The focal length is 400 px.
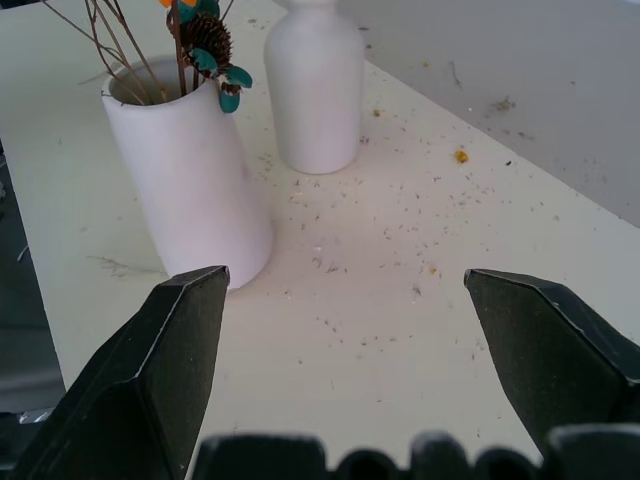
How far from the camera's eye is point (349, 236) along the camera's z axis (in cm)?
32.1

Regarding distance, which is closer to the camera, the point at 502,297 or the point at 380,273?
the point at 502,297

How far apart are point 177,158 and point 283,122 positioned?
140mm

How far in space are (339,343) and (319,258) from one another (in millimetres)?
71

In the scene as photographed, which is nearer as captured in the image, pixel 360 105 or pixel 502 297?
pixel 502 297

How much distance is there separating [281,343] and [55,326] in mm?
159

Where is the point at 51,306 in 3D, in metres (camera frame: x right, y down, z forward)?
(-0.191, 0.049, 0.282)

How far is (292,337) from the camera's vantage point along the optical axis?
0.27 meters

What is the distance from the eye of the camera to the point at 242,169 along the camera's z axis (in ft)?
0.79

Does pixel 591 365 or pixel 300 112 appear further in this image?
pixel 300 112

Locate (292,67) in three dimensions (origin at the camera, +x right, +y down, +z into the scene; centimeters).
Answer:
(-1.6, -12.4, 28.4)

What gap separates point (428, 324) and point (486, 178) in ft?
0.55

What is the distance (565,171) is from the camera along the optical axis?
1.214 feet

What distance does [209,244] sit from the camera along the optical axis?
0.25 m

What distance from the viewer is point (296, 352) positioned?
0.856 feet

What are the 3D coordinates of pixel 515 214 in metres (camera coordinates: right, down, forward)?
(0.173, -0.021, 0.337)

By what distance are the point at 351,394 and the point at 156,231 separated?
0.16m

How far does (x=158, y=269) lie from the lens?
0.983 ft

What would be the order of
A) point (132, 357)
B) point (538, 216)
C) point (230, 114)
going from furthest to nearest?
point (538, 216) → point (230, 114) → point (132, 357)

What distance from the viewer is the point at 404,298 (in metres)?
0.28

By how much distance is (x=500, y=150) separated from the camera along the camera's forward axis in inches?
15.29

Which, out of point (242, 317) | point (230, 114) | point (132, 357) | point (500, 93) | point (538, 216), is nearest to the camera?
point (132, 357)

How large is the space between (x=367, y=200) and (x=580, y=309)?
0.28m
